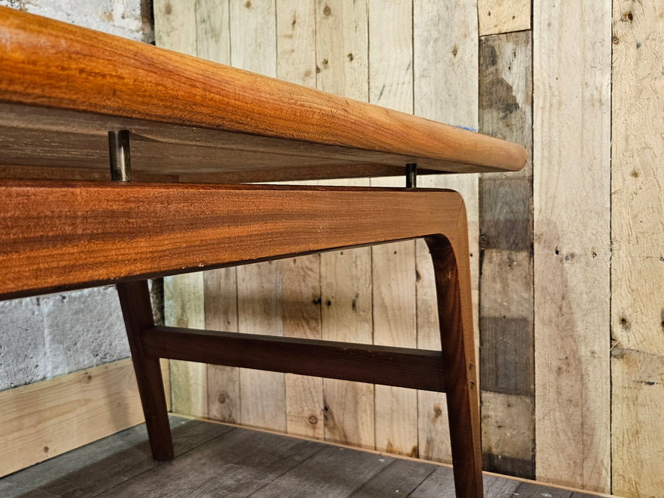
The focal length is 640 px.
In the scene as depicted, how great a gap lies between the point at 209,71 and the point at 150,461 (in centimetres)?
117

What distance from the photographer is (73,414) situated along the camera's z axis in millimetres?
1434

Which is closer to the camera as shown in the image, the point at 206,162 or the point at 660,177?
the point at 206,162

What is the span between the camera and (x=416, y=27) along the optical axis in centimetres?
134

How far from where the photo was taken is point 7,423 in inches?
50.3

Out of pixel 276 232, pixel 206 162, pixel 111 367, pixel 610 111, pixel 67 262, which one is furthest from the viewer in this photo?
pixel 111 367

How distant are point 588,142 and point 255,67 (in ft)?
2.52

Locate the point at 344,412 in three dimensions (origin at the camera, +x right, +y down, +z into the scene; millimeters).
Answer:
(26, 376, 1475)

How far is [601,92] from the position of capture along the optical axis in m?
1.19

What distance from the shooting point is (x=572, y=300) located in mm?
1239

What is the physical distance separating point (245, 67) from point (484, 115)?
0.60 meters

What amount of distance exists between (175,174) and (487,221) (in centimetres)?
61

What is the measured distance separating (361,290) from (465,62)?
514mm

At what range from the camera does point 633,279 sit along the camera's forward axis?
3.91 ft

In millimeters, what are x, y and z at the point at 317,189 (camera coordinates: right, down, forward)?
(-12, -48, 522)

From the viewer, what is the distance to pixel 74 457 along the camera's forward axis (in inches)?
54.2

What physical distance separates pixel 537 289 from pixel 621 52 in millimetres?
443

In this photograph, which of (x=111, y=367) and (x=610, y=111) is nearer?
(x=610, y=111)

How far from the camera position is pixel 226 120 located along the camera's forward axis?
38 cm

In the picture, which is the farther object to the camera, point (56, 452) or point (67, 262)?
point (56, 452)

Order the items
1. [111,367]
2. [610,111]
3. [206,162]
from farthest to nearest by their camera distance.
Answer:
[111,367] → [610,111] → [206,162]

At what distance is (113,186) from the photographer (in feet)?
1.08

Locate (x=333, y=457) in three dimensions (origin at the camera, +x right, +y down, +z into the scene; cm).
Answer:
(0, 45, 138)
